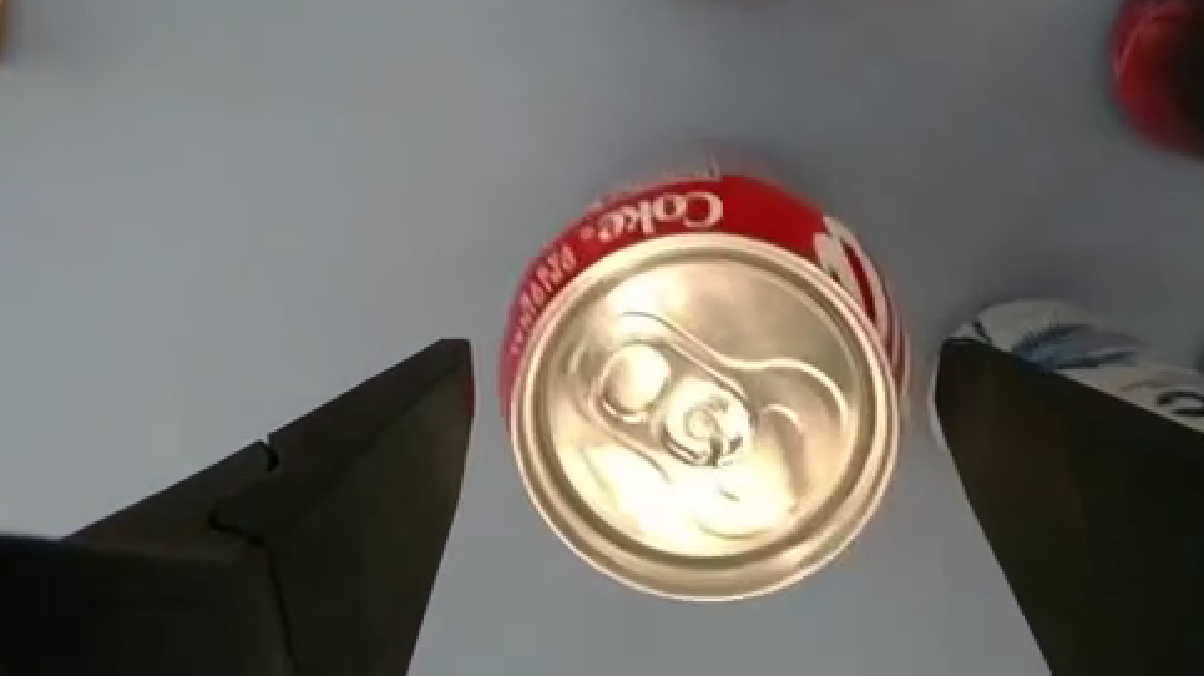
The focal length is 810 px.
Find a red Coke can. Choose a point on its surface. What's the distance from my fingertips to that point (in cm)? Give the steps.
Where the fingertips would meet: pixel (705, 376), depth ≈ 11.0 cm
Red Coke can: pixel (699, 412), depth ≈ 10.6 cm
Ahead = object depth - fingertip depth = 10.6 - 11.0 = -0.4 cm
Right of the fingertips ≈ -0.1 cm
Down from the fingertips ≈ 0.4 cm
Distance = √(ahead² + right² + down²) = √((-0.4)² + (-0.1)² + 0.4²) = 0.6 cm
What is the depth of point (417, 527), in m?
0.09
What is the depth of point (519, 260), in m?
0.23
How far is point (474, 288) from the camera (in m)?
0.23
